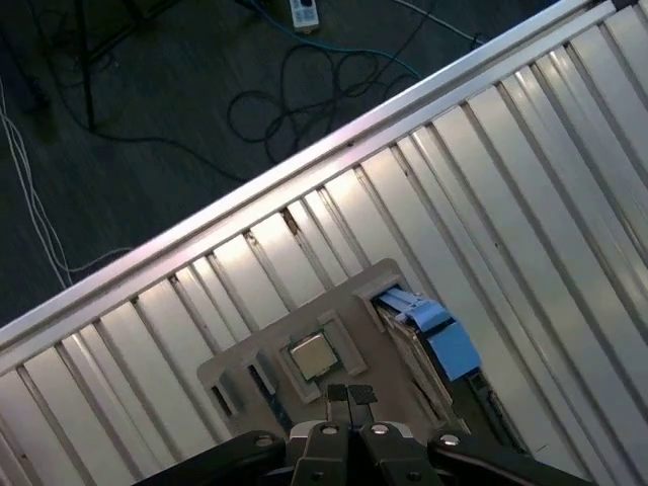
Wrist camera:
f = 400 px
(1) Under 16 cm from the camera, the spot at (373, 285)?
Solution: No
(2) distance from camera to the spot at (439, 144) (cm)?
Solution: About 38.3 cm
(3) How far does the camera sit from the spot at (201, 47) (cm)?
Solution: About 120.3 cm
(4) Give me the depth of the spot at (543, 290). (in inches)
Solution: About 15.0 in
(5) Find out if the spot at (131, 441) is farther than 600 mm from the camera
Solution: No
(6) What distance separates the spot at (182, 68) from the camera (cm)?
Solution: About 120.0 cm
